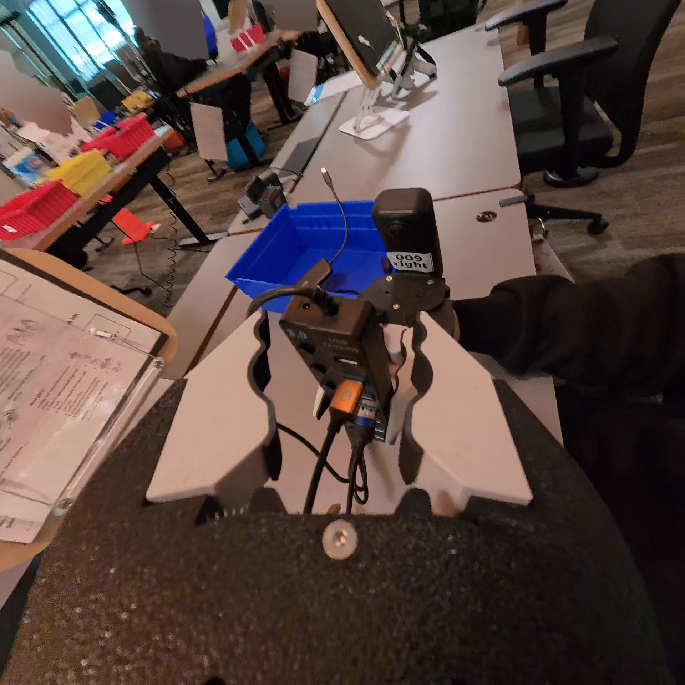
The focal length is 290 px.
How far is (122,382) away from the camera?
0.41 meters

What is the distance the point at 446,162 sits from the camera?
0.69 m

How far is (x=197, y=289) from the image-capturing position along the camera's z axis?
2.364 ft

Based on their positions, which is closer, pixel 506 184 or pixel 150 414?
pixel 150 414

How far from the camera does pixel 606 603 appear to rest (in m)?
0.05

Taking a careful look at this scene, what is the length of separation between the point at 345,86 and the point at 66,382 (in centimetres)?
156.0

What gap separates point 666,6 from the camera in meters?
0.66

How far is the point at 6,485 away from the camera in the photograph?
0.32 metres

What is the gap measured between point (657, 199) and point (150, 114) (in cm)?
572.3

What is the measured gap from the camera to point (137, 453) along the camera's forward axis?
0.07 m

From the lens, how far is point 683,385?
1.006 feet

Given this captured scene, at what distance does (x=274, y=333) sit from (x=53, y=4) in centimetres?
755.3

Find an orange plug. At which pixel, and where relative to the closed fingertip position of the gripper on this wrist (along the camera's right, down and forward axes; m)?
(345, 396), offset (0.002, 0.044, 0.007)

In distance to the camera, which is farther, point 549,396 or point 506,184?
point 506,184

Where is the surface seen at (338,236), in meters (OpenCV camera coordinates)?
(-0.008, -0.217, 0.591)

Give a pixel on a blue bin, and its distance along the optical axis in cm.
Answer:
(296, 237), 63.7 cm

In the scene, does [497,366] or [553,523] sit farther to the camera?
[497,366]

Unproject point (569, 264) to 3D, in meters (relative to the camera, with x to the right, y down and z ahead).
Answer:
(0.991, -0.341, 1.256)

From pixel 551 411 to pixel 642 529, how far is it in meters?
0.12
